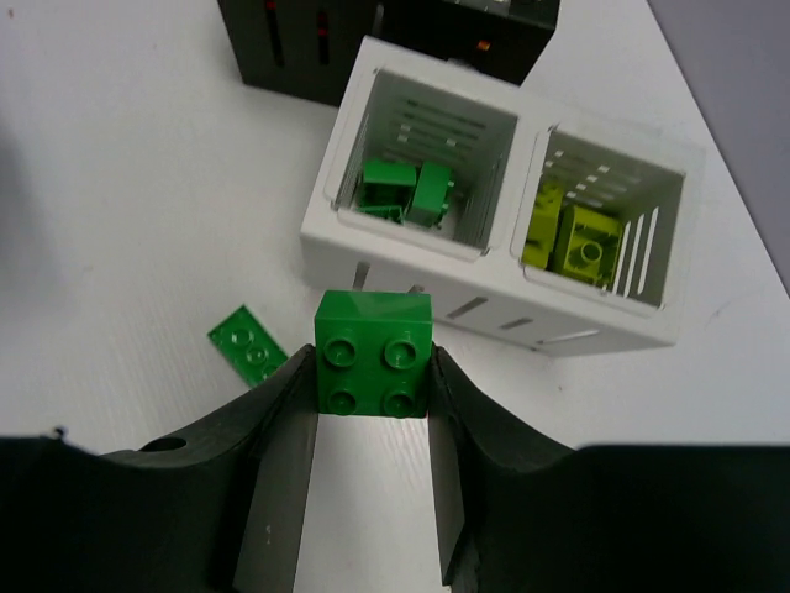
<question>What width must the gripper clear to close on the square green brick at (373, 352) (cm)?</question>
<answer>About 3 centimetres.</answer>
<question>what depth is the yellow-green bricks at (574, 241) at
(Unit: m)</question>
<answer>About 0.30 metres.</answer>
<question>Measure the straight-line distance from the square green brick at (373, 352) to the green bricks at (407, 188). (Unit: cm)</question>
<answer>About 19 centimetres.</answer>
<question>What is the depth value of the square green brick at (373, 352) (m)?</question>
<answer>About 0.14 metres.</answer>
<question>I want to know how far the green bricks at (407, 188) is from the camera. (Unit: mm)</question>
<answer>About 301 millimetres.</answer>
